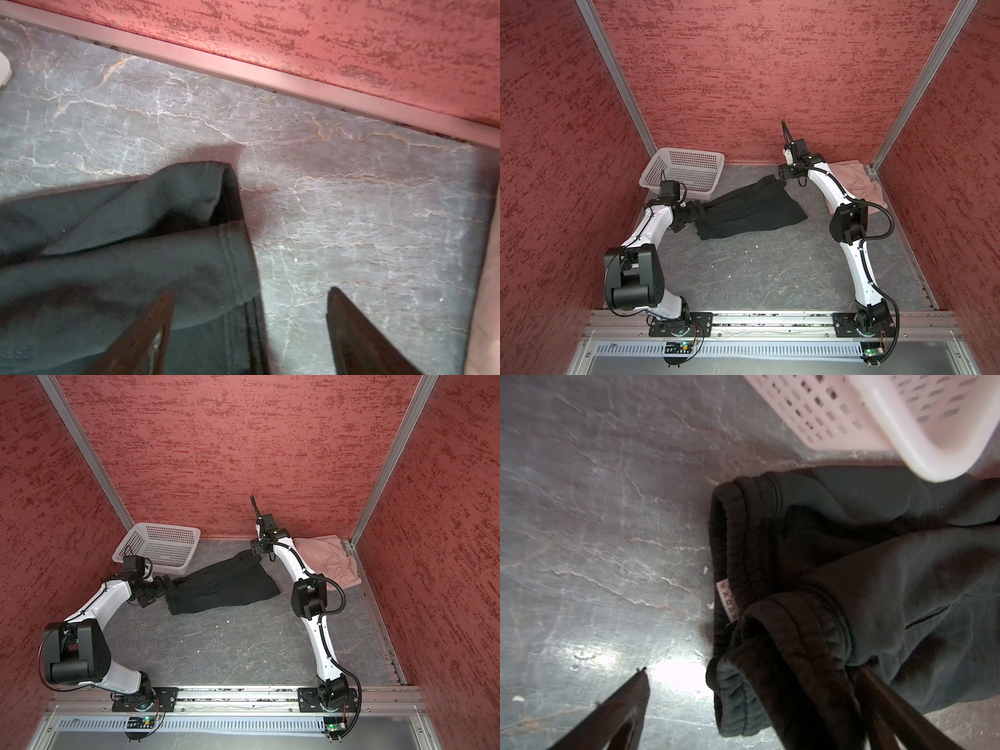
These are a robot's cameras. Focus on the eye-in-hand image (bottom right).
Would you say point (x=951, y=454) is behind point (x=609, y=411), depth-wise, from the camera's view? Answer yes or no.

No.

Camera distance of the basket near (x=910, y=424), in inches? Just the number.

3.4

Need to know the nearer one: point (x=611, y=709) or point (x=798, y=458).

point (x=611, y=709)

Quick one: point (x=944, y=717) nearer the lens than point (x=533, y=669)? Answer yes or no.

No.

What's the distance to point (x=556, y=400) from the camera position, in inches? Just the number.

5.0

Find the real distance, not the image one, between the basket near (x=910, y=424) and point (x=798, y=458). Report lengths in inches. Just the number.

4.3

